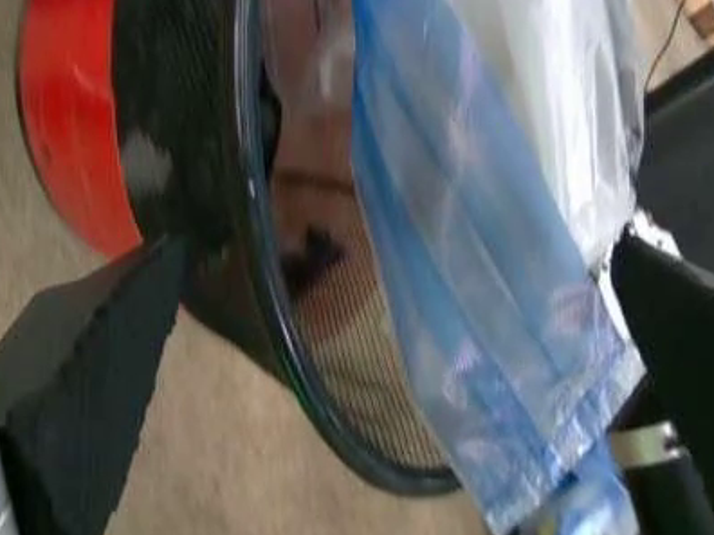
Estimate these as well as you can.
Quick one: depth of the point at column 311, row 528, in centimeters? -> 55.8 centimeters.
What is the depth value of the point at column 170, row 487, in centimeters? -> 47.6 centimeters.
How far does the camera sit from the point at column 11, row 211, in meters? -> 0.453 meters.
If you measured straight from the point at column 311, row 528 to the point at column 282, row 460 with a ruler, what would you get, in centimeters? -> 5.6 centimeters.
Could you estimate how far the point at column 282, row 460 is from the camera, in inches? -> 22.0 inches.
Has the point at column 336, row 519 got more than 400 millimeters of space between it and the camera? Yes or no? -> Yes.
